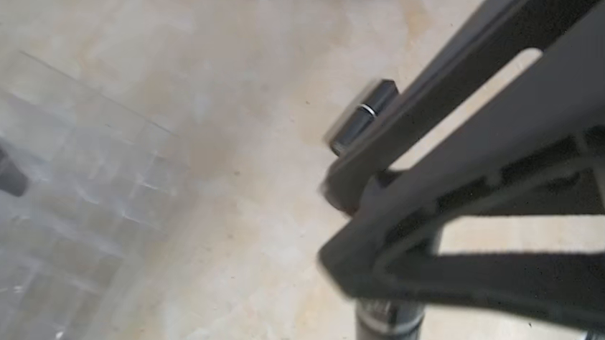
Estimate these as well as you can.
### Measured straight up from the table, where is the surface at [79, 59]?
Approximately 0 mm

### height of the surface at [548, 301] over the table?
Approximately 250 mm

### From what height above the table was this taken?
Approximately 333 mm

